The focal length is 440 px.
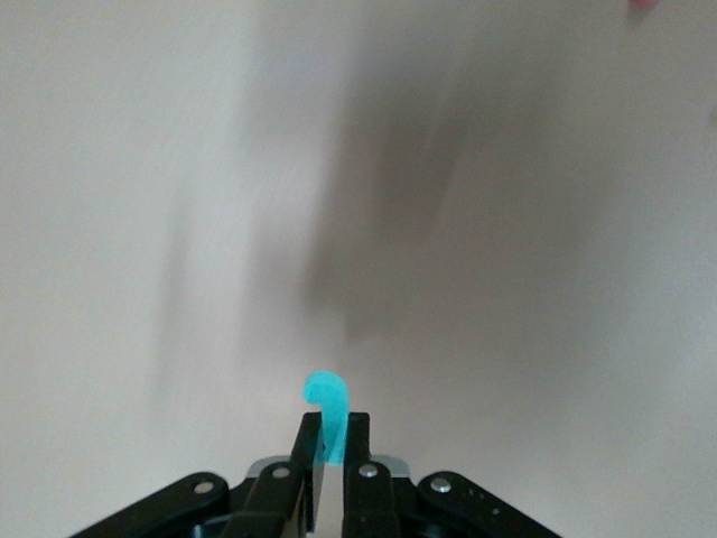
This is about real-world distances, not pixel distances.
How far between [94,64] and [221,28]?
0.05 m

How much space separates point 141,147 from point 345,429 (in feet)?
0.46

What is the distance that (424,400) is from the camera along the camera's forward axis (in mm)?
224

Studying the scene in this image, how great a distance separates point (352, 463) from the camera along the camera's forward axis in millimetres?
123

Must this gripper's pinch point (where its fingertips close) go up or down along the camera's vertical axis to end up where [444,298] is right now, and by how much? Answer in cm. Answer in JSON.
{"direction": "up", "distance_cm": 5.0}

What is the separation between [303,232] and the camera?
193 millimetres

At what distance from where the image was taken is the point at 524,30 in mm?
175

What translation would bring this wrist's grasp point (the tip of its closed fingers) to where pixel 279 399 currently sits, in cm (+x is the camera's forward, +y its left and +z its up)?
(5.4, 3.1, -0.1)

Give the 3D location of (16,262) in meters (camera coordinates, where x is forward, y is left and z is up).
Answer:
(0.188, 0.151, 0.005)

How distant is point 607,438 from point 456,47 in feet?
0.72

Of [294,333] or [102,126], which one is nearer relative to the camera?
[102,126]

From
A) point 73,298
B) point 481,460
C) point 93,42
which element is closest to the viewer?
point 93,42

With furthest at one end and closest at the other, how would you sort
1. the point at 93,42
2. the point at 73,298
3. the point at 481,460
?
1. the point at 481,460
2. the point at 73,298
3. the point at 93,42

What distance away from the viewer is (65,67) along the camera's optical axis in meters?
0.17

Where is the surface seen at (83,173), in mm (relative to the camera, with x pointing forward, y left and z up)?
(179, 116, 42)

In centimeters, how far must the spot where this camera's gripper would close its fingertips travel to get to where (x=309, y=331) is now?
5.8

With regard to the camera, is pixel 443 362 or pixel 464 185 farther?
pixel 443 362

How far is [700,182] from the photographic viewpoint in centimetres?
19.9

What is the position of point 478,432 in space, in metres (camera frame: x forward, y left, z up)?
(0.233, -0.063, -0.085)

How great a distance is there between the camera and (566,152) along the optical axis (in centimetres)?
19.1

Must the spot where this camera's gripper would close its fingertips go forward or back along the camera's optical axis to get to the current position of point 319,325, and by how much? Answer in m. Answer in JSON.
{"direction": "forward", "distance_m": 0.043}

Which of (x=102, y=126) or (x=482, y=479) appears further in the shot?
(x=482, y=479)

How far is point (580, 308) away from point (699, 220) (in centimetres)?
6.8

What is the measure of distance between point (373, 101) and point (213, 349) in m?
0.13

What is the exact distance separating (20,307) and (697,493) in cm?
37.6

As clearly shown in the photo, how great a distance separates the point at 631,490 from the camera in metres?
0.25

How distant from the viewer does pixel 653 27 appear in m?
0.18
